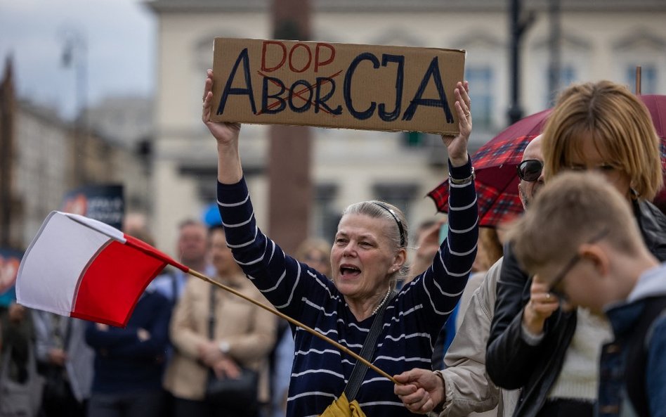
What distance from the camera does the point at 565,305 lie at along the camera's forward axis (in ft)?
16.5

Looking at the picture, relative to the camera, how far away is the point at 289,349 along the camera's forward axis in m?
15.4

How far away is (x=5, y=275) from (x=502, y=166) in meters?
9.12

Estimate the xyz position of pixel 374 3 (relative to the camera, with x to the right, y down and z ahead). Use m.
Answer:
(1.35, -6.65, 69.75)

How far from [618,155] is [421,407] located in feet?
4.44

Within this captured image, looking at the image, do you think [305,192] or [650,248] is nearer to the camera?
[650,248]

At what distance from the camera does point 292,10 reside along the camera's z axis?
29297mm

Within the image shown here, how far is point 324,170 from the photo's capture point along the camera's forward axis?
7075 centimetres

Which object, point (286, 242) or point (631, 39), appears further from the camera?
point (631, 39)

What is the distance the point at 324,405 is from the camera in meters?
7.14

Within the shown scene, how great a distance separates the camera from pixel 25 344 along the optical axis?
15.7 m

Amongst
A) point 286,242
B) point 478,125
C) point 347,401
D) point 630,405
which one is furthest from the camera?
point 478,125

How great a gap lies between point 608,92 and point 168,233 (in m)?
65.6

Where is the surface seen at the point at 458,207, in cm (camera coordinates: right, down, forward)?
(41, 0, 704)

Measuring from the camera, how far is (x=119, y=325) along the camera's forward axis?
7.93 metres

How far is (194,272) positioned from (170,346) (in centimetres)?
779

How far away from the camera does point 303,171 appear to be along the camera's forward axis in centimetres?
3198

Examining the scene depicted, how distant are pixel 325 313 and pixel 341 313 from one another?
7 cm

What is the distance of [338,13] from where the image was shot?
232 ft

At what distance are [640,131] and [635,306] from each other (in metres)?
1.66

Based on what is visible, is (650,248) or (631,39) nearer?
(650,248)

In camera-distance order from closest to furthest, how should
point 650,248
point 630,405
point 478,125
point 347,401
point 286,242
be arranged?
point 630,405, point 650,248, point 347,401, point 286,242, point 478,125

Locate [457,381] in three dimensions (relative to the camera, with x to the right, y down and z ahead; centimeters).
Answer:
(41, 57, 709)
